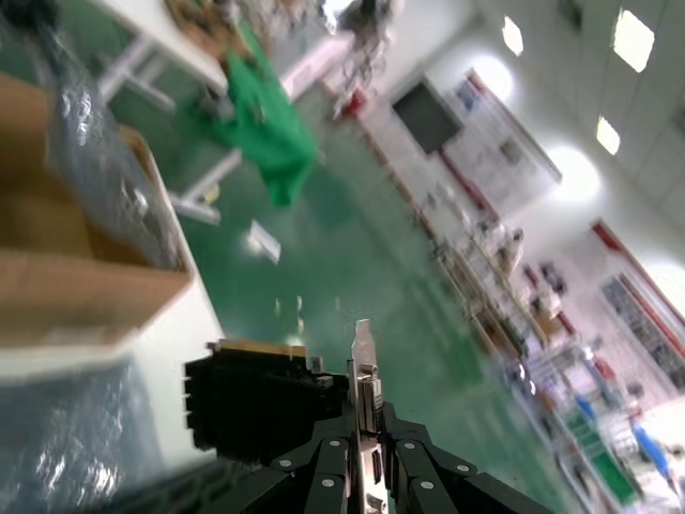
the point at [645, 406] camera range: 18.4 ft
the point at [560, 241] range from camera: 20.6 ft
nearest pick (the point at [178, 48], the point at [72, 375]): the point at [72, 375]
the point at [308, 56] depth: 9.6 ft
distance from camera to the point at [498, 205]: 21.7 ft
